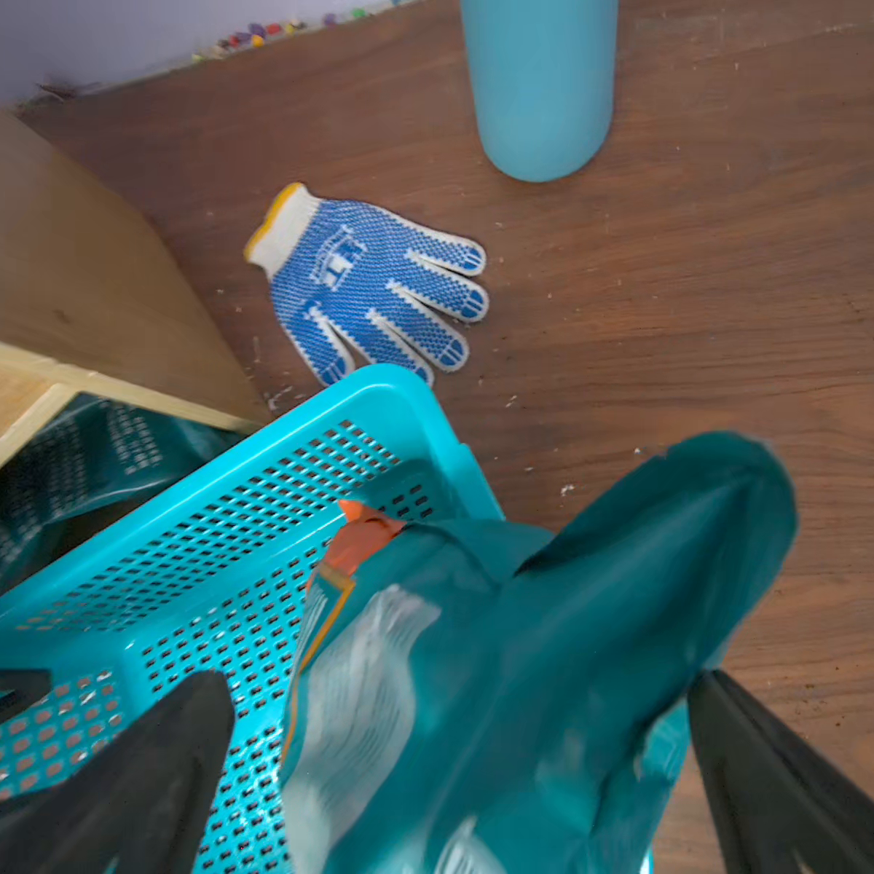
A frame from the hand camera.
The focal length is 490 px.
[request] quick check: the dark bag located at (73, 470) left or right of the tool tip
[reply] left
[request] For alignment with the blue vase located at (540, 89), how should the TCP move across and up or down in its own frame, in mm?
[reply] right by 53 mm and up by 127 mm
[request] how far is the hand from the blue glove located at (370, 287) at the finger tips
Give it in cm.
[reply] about 33.7 cm
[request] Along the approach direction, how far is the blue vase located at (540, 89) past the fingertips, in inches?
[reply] about 11.5 in
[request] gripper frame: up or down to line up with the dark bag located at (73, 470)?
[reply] down
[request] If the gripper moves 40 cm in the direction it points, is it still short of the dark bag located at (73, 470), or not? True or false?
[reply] false
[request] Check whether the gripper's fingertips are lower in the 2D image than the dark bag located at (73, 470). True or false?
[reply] true
